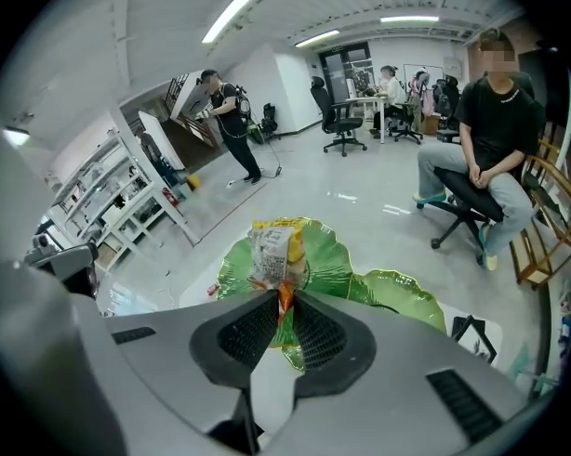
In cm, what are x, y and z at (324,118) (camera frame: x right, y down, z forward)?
(55.9, -158.1, 166.7)

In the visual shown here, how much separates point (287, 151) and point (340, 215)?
6.893 feet

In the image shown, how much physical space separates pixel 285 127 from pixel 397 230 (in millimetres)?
4143

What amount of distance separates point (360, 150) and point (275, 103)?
119.46 inches

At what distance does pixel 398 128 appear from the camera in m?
1.798

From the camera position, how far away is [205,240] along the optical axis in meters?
1.408

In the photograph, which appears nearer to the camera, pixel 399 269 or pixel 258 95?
pixel 399 269

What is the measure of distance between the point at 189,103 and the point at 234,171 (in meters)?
4.841

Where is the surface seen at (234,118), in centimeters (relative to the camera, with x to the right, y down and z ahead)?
(-60.0, -128.2, 133.4)

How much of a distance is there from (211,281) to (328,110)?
235.6 centimetres

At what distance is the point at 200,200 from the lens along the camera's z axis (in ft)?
7.285

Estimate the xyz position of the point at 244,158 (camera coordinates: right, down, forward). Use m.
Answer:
(-0.558, -0.933, 1.723)

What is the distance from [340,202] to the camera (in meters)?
1.194

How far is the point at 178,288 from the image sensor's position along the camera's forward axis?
3.477ft

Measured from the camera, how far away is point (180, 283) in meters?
1.088

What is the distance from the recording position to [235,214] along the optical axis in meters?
1.553

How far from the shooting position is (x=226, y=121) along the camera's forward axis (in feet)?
4.329

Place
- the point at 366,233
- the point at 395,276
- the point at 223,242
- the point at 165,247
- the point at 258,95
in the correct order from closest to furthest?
the point at 395,276, the point at 366,233, the point at 223,242, the point at 165,247, the point at 258,95

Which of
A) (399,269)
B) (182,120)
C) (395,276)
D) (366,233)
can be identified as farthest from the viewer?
(182,120)

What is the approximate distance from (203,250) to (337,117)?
2.274 m

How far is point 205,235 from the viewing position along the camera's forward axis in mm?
1465

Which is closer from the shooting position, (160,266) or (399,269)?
(399,269)
